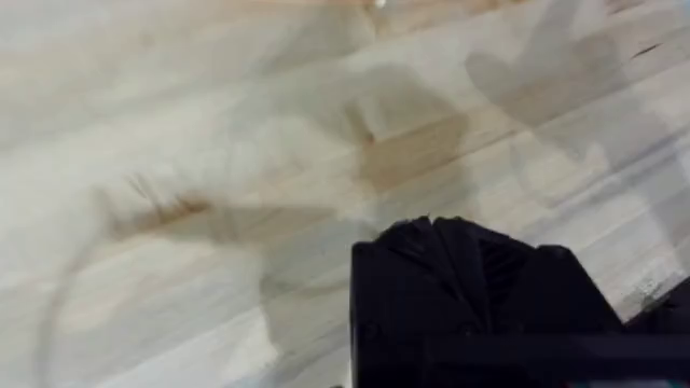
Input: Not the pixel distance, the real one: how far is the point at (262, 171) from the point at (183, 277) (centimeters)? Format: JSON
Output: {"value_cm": 11}
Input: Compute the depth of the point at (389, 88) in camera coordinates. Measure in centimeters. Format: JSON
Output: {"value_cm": 39}
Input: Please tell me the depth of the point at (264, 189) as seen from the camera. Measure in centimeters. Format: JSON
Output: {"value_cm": 34}
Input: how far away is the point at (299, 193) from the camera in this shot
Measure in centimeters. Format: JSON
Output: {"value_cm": 35}
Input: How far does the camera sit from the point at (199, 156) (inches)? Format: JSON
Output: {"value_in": 13}
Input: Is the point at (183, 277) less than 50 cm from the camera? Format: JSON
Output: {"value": true}
